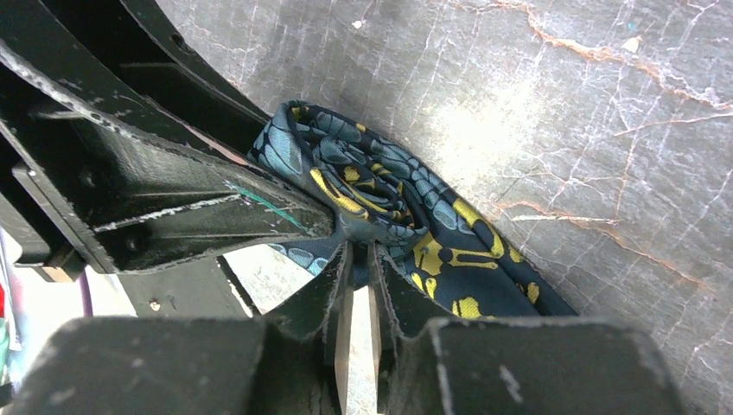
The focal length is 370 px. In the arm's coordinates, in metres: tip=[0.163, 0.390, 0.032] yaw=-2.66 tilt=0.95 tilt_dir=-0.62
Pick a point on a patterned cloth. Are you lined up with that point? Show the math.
Patterned cloth: pixel (398, 207)
Spot straight below the gripper: (360, 250)
Offset right in the image: about 0.015 m
Offset up in the image: about 0.018 m
Image right, in the arm's axes = (cos(yaw), sin(yaw)) = (cos(-2.66), sin(-2.66)) = (-0.886, -0.463)
Image up, in the arm's axes = (-sin(yaw), cos(yaw)) = (0.463, -0.886)
Move = offset right * image right + offset up * image up = 0.015 * (-0.886, -0.463) + 0.018 * (0.463, -0.886) = (-0.005, -0.023) m
Target = tip + move = (0.163, 0.390) + (-0.005, -0.023) = (0.158, 0.367) m
Length of the move = sqrt((-0.005)^2 + (-0.023)^2) = 0.024 m
Lined up (within 0.02 m)? 0.024 >= 0.02, so no
